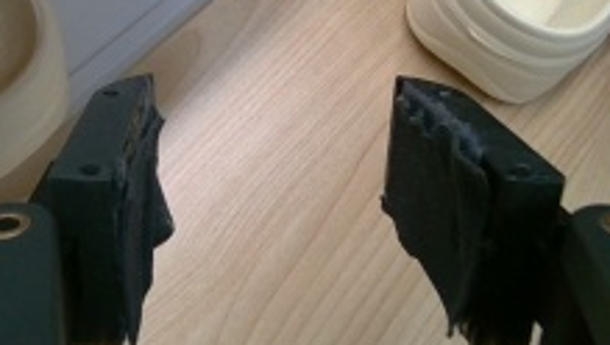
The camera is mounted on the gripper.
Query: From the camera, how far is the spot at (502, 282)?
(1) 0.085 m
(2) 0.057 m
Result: 1
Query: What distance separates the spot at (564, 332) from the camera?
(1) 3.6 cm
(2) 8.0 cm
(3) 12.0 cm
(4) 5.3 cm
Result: 2
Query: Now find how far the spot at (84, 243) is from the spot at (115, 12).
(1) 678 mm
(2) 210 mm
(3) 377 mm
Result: 2
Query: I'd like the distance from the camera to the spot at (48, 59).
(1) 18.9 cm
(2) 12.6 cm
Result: 1
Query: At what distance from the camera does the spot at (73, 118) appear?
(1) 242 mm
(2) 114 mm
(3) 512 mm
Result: 1
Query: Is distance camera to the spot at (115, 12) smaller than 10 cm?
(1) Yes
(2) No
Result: 2
